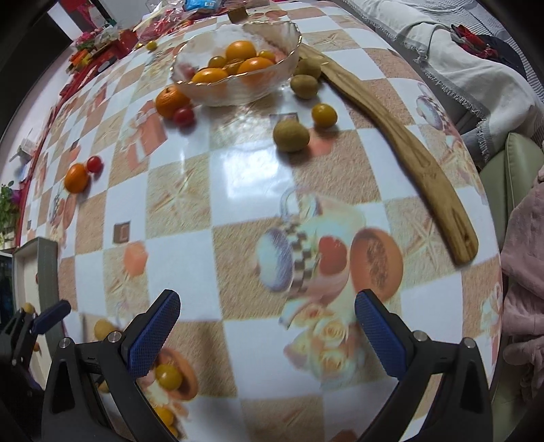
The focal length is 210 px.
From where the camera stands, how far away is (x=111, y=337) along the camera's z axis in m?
0.061

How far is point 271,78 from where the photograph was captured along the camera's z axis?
0.130 m

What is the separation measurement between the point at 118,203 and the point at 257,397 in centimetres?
21.0

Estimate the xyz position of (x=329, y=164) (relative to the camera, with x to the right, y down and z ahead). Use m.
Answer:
(0.047, -0.050, 0.145)

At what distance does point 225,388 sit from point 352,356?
95 millimetres

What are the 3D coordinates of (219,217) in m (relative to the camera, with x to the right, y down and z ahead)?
(-0.034, -0.011, 0.147)

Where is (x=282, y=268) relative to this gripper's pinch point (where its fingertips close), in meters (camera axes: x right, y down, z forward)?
(0.009, -0.013, 0.005)

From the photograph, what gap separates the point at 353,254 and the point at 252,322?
0.081m

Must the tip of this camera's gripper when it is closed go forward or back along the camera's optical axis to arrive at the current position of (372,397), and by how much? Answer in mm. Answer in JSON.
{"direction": "back", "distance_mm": 24}

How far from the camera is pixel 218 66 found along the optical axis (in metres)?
0.163

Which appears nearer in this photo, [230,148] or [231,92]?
[231,92]

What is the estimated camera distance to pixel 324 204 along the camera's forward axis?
13.9 cm

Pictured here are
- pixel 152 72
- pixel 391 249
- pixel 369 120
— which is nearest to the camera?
pixel 391 249

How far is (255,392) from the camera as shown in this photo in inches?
4.69

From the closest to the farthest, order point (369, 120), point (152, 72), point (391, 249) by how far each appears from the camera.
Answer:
point (391, 249) → point (369, 120) → point (152, 72)

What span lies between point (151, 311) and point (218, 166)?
0.117 meters

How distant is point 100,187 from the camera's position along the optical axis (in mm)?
176

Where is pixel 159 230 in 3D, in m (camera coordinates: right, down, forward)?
(-0.086, -0.001, 0.153)

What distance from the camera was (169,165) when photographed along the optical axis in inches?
6.45

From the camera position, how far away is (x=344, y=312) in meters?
0.123

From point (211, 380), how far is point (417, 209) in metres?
0.202

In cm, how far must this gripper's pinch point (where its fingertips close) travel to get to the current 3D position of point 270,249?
2.7

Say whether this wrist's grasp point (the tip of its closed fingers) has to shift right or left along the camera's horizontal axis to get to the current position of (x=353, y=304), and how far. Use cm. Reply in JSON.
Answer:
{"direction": "right", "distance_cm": 5.6}

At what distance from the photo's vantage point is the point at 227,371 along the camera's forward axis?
12.5 cm

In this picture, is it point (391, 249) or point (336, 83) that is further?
point (336, 83)

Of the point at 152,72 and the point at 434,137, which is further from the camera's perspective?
the point at 152,72

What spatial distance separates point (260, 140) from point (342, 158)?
0.066 meters
